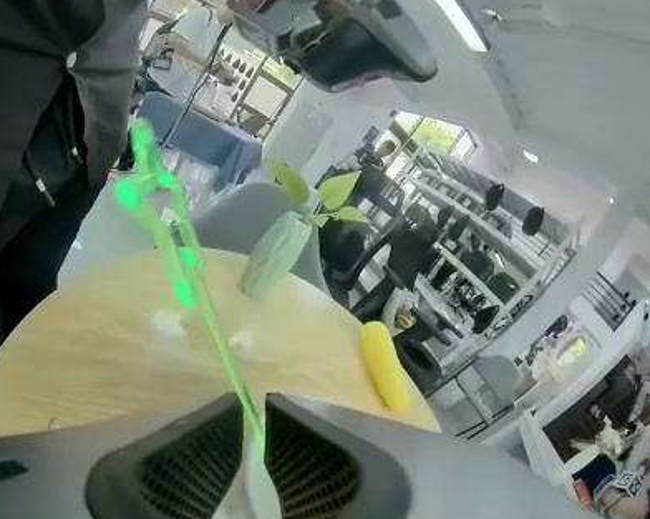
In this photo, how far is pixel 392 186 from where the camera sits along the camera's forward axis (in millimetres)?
1641

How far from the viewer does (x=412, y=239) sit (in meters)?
1.513

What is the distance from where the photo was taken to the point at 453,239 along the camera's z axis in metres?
2.480

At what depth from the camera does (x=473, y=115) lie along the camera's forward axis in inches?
133.76

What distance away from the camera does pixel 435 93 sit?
3627 millimetres

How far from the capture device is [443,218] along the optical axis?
2572 mm

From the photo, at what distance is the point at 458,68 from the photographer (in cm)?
275.3

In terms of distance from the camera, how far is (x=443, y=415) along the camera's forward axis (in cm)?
223.9

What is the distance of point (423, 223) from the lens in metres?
1.493

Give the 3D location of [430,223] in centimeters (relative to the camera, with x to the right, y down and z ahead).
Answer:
(64.1, -21.9, 153.9)
